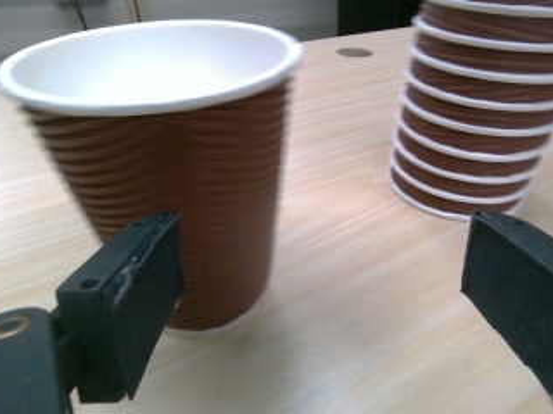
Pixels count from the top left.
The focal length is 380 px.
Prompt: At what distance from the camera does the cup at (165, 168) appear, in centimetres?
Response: 10.2 cm.

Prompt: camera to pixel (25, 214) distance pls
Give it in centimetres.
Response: About 23.3 cm from the camera.

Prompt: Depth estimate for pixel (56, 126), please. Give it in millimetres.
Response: I'd estimate 98 mm.

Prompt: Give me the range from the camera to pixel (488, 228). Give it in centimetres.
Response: It's about 8.6 cm away.

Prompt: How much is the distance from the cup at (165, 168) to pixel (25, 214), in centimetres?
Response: That's roughly 18.1 cm.

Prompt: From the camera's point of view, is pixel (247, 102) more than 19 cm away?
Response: No.

